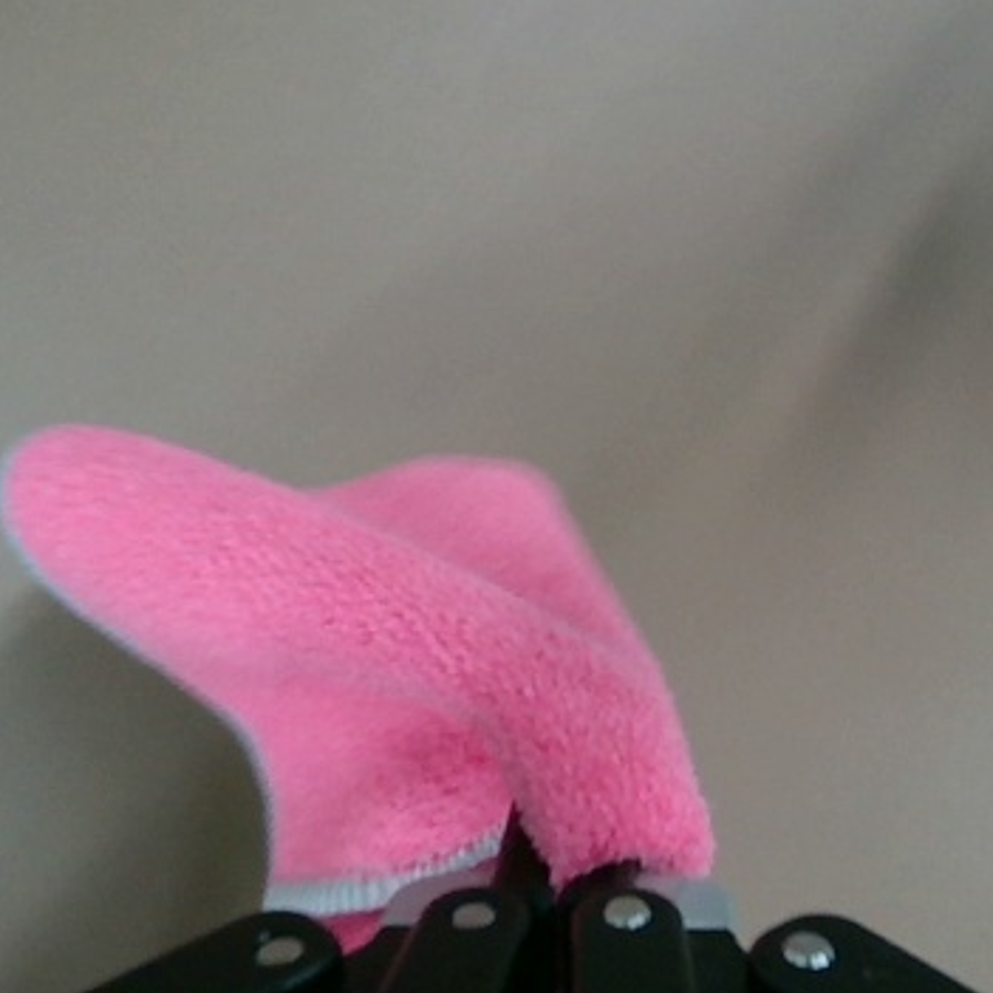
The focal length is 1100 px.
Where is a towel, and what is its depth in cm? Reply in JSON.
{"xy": [420, 654], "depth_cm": 14.2}
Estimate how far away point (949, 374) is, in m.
0.638
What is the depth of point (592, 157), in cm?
51.6
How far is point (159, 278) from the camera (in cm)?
38.4
